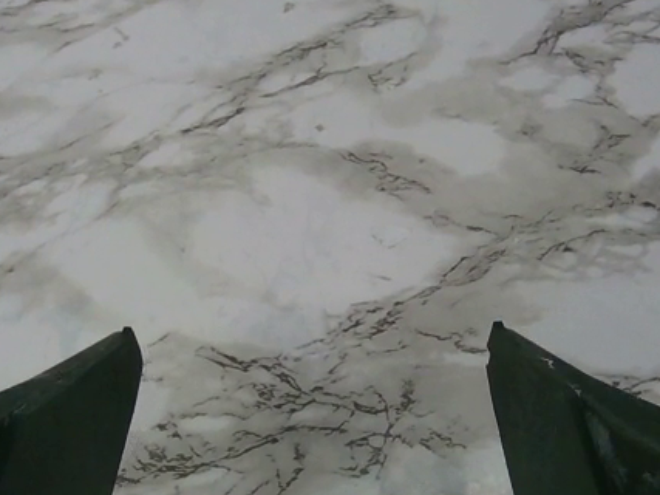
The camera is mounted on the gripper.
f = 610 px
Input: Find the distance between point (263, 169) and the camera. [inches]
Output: I'd say 10.4 inches.
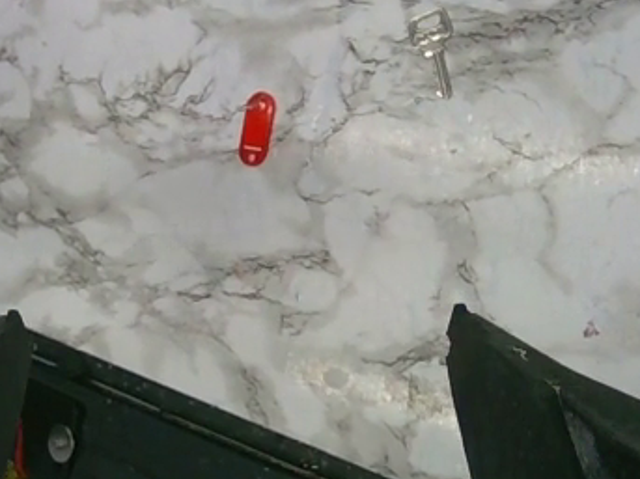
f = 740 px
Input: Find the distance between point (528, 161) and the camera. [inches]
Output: I'd say 15.3 inches.
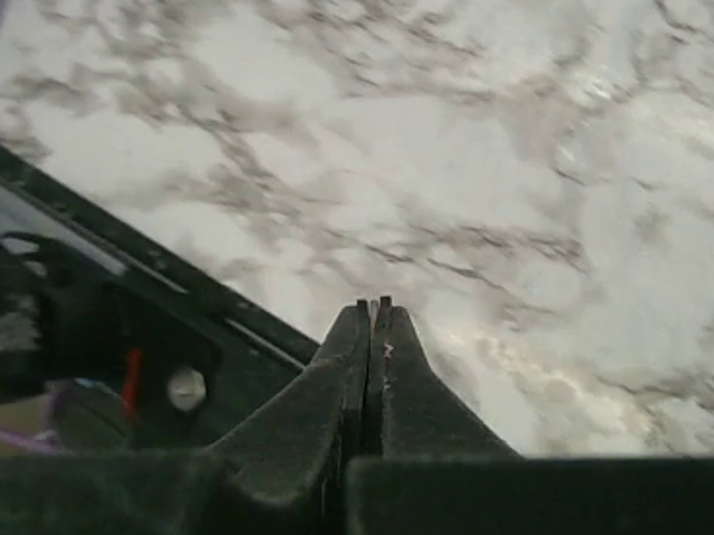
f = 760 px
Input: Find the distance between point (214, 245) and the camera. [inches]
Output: I'd say 20.2 inches.
